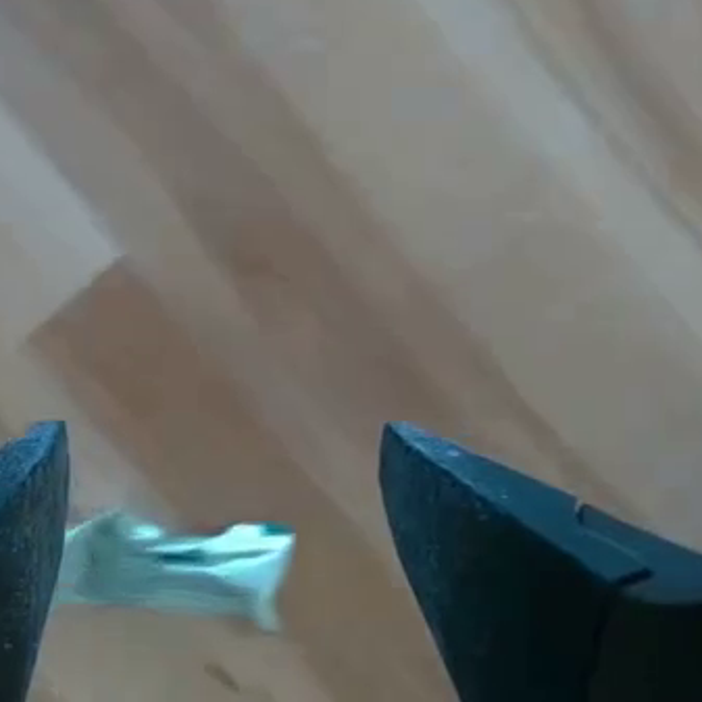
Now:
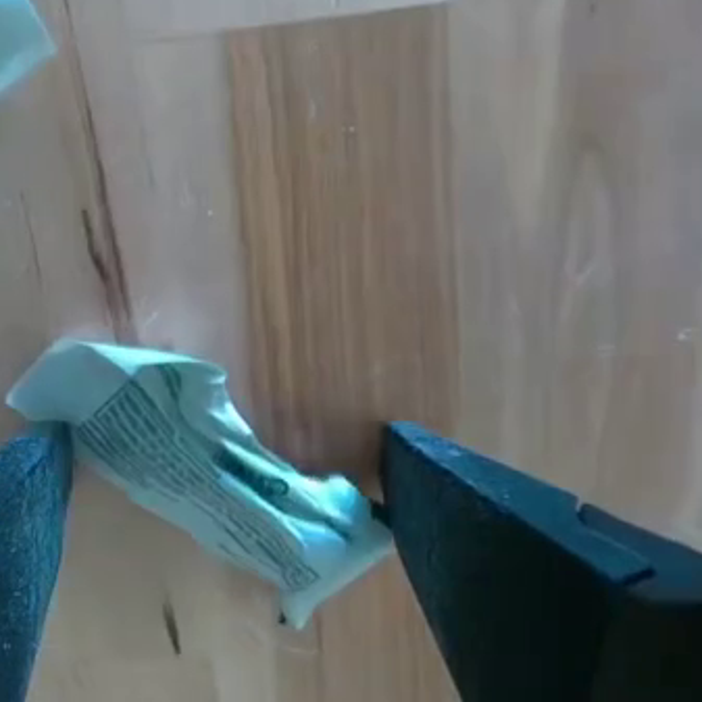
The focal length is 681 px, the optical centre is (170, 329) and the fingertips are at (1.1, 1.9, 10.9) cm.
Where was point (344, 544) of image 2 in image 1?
[265, 560]
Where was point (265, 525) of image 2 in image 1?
[205, 580]
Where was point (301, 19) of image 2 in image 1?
[61, 309]
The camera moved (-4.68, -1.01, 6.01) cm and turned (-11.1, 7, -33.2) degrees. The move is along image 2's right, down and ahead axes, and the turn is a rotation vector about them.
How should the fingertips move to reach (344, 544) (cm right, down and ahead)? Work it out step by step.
Match in image 1: (265, 560)
Lens distortion: small
Without the rotation = (265, 560) rotated by (11.1, -7, 33.2) degrees = (84, 418)
Parallax in x = 84 − 344 = -260 px
Pixels from centre = 84 − 170 = -86 px
Depth = (focal length × move right − pixels from centre × move ahead) ÷ parallax = (681 × (-4.68) − (-86) × 6.01) ÷ (-260) = (-3187.08 − (-516.86)) ÷ (-260) = -2670.22 ÷ (-260) = 10.3 cm
Right of the camera = (x − centre x) × depth ÷ focal length = (344 − 170) × 10.3 ÷ 681 = 2.6 cm
Down from the camera = (y − centre y) × depth ÷ focal length = (544 − 329) × 10.3 ÷ 681 = 3.3 cm
From the fingertips = (right, down, depth) − fingertips = (2.6, 3.3, 10.3) − (1.1, 1.9, 10.9) = (1.5, 1.4, -0.6) cm
Between the fingers? maybe
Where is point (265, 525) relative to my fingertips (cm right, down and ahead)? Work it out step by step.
Match in image 1: (205, 580)
Lens distortion: small
Without the rotation = (205, 580) rotated by (11.1, -7, 33.2) degrees = (25, 404)
Parallax in x = 25 − 265 = -240 px
Pixels from centre = 25 − 170 = -145 px
Depth = (focal length × move right − pixels from centre × move ahead) ÷ parallax = (681 × (-4.68) − (-145) × 6.01) ÷ (-240) = (-3187.08 − (-871.45)) ÷ (-240) = -2315.63 ÷ (-240) = 9.6 cm
Right of the camera = (x − centre x) × depth ÷ focal length = (265 − 170) × 9.6 ÷ 681 = 1.3 cm
Down from the camera = (y − centre y) × depth ÷ focal length = (525 − 329) × 9.6 ÷ 681 = 2.8 cm
From the fingertips = (right, down, depth) − fingertips = (1.3, 2.8, 9.6) − (1.1, 1.9, 10.9) = (0.2, 0.9, -1.3) cm
Between the fingers? yes
